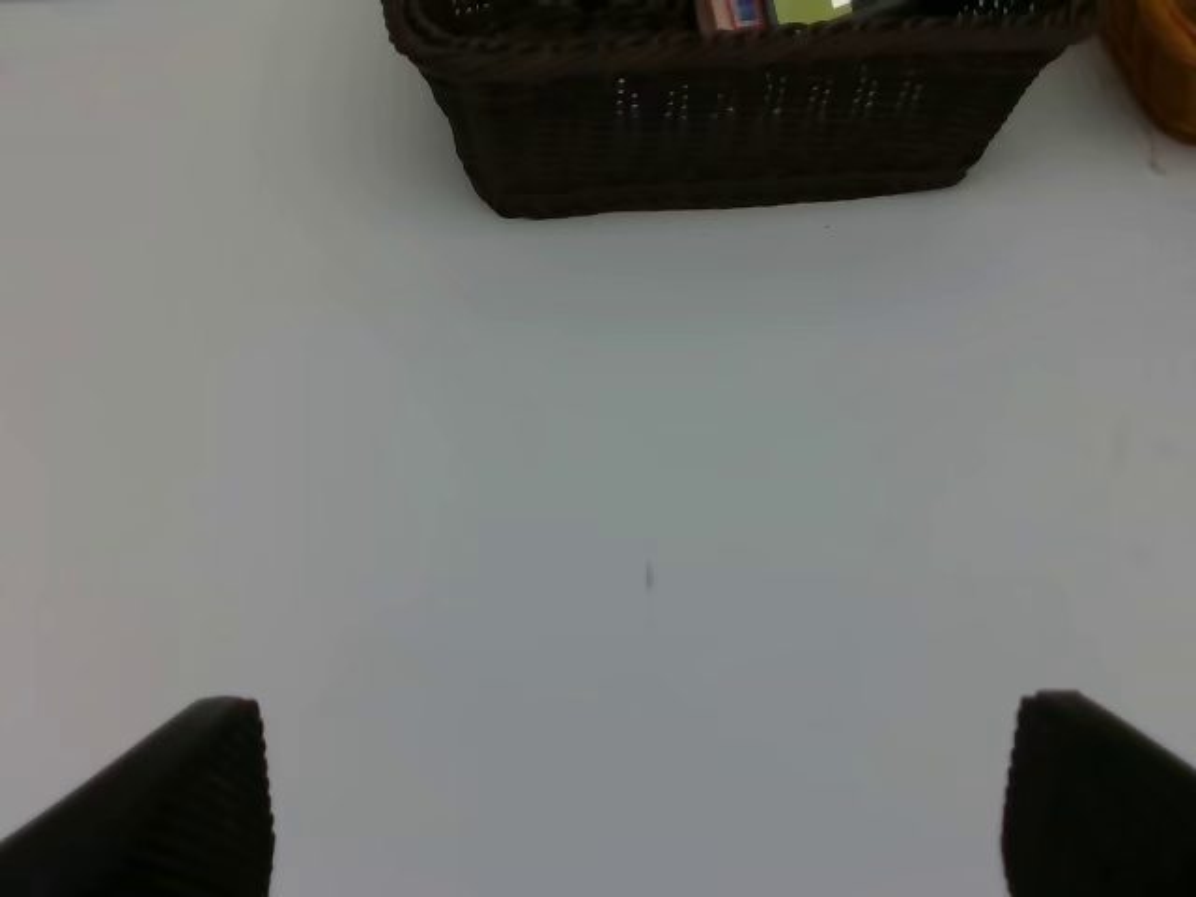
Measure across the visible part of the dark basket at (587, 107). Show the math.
Real span: about 24.1 cm
Opposite edges: (443, 108), (1011, 108)
Span in the image = 1011 - 443 = 568 px
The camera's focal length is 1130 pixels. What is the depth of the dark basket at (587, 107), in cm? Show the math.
Depth = focal length * real span / span in the image = 1130 * 24.1 / 568 = 47.9 cm
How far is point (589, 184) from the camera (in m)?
0.51
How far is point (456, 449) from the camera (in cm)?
44.9
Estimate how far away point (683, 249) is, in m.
0.51
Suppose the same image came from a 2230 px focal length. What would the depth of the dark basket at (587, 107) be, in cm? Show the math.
Depth = focal length * real span / span in the image = 2230 * 24.1 / 568 = 94.6 cm
